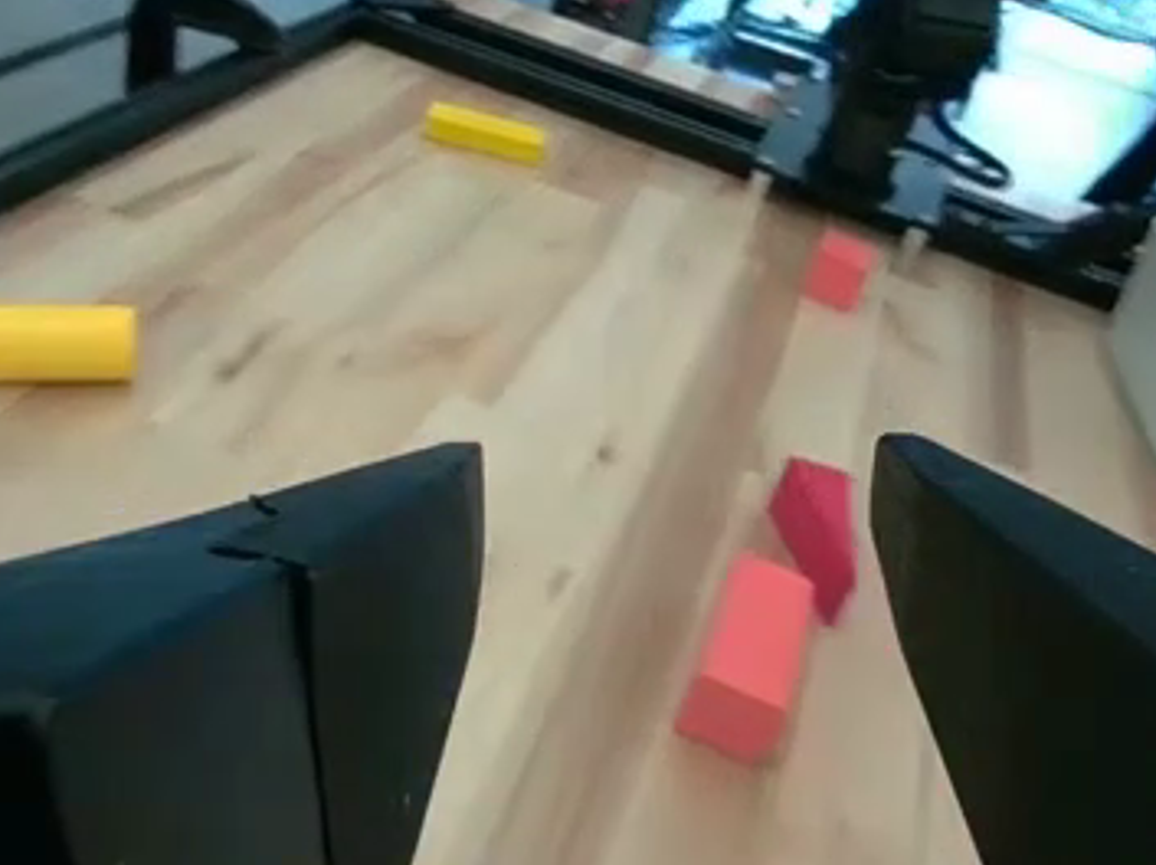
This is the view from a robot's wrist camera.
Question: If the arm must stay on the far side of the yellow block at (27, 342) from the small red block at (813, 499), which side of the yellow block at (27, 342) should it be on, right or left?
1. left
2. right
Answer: 1. left

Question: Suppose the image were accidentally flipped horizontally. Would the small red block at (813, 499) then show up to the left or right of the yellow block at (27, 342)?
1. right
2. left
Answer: 2. left

